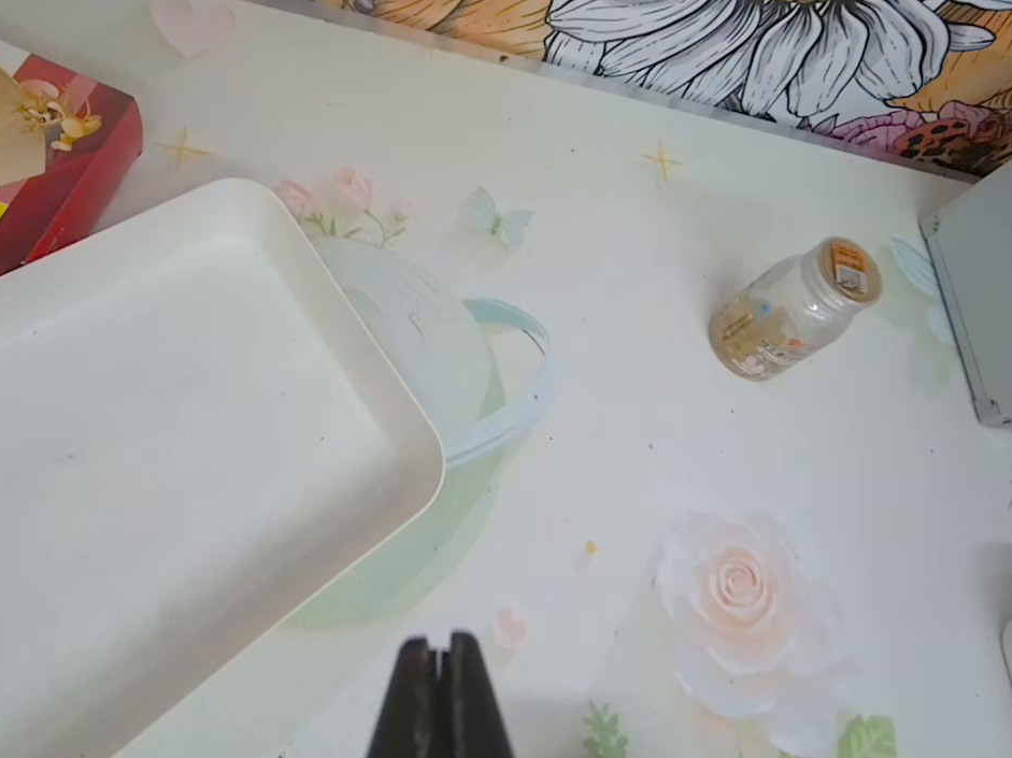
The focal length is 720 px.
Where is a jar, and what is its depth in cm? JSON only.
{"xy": [808, 295], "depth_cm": 39.8}
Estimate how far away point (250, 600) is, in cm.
32.3
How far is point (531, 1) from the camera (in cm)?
52.7
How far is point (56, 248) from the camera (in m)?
0.353
